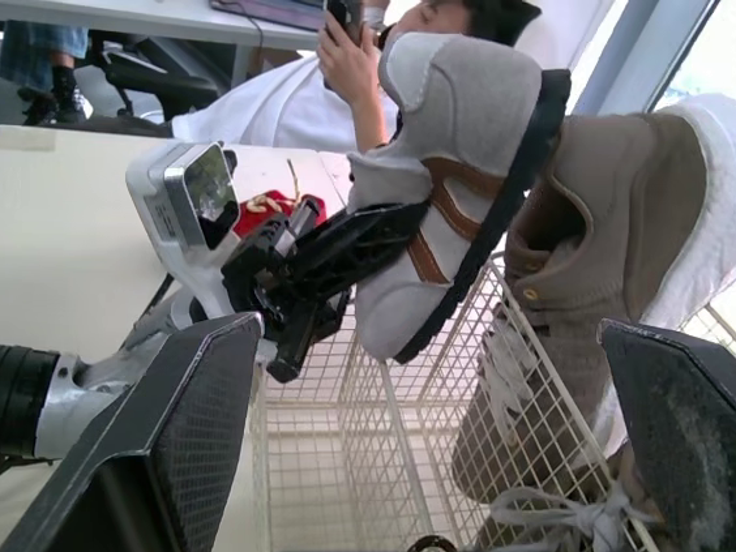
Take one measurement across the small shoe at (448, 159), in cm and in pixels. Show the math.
True size ~ 15.6 cm
Edges: (386, 357), (486, 41)
Size in pixels = sqrt((486 - 386)**2 + (357 - 41)**2) = 331 px
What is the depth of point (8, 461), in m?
0.277
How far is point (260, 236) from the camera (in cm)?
24.5
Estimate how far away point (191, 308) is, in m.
0.251
